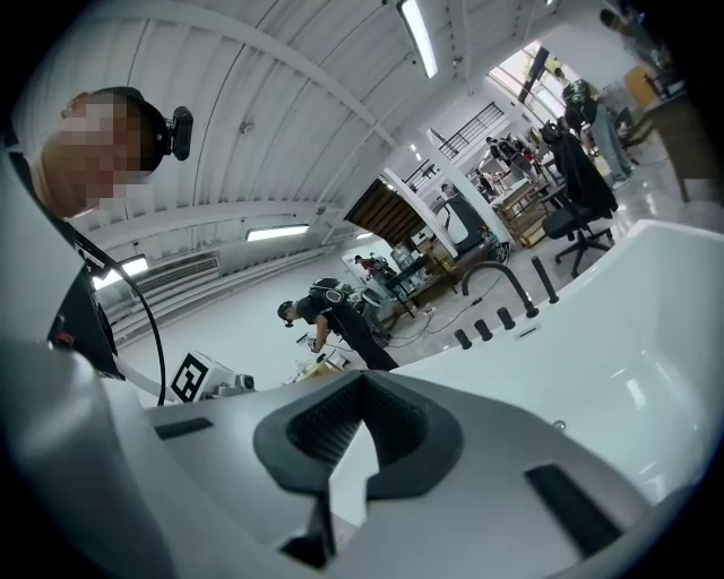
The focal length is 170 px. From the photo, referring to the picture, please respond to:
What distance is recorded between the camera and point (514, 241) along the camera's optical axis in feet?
6.502

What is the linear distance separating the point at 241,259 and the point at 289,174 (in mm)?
1477

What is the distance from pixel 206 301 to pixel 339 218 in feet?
8.903

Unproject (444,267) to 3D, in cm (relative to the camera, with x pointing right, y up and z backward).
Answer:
(132.4, 42.9, -261.9)

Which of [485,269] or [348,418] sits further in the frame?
[485,269]

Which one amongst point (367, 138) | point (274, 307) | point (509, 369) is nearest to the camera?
point (509, 369)

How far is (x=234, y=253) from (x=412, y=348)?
2767 mm

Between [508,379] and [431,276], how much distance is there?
102.76 inches

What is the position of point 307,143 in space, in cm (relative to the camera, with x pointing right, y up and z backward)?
(-61.9, 167.3, -148.3)

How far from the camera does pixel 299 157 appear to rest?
160.9 centimetres

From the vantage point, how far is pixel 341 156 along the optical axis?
6.557ft

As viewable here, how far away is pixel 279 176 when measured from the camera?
167.2cm

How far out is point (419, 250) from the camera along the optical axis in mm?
3248

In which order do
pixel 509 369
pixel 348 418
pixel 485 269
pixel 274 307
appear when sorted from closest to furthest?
pixel 348 418 < pixel 509 369 < pixel 485 269 < pixel 274 307

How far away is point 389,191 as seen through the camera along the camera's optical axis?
9.882 feet

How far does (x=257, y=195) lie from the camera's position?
65.33 inches

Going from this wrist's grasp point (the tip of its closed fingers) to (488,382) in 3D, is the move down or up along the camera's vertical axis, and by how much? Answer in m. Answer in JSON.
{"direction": "down", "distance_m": 0.219}

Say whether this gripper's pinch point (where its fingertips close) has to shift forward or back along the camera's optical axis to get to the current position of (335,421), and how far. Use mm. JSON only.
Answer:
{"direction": "back", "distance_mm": 30}

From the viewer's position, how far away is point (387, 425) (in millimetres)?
81

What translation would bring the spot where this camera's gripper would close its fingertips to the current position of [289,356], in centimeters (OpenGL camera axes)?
(-116.4, -94.8, -238.9)

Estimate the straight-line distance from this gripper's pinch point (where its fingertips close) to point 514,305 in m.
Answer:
1.791

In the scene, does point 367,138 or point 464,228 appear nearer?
point 367,138

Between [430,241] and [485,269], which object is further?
[430,241]

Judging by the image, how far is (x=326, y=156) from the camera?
1.844 metres

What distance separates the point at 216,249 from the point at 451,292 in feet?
10.867

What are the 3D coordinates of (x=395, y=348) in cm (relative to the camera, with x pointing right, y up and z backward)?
(44.9, -76.6, -228.1)

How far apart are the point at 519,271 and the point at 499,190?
1.688 m
